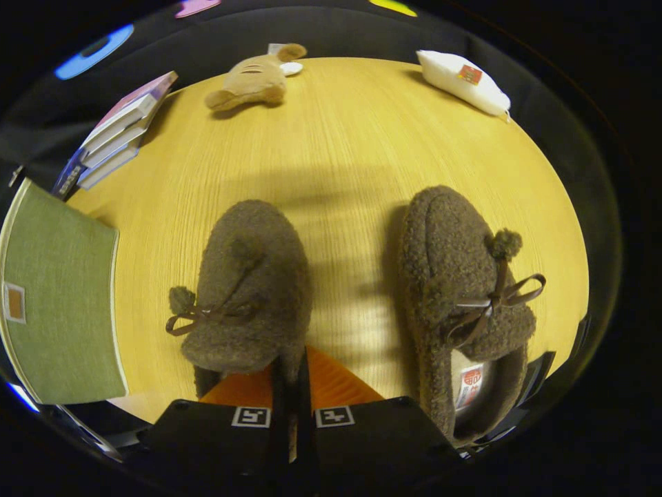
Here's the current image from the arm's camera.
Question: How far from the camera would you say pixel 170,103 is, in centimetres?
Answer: 32.0 centimetres from the camera.

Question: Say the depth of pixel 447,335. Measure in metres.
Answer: It's about 0.110 metres away.

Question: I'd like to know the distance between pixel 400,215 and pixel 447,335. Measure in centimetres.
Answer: 12.0 centimetres

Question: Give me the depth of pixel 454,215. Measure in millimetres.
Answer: That's 135 millimetres.

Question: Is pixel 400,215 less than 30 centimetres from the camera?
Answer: yes

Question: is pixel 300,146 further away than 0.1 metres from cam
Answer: yes

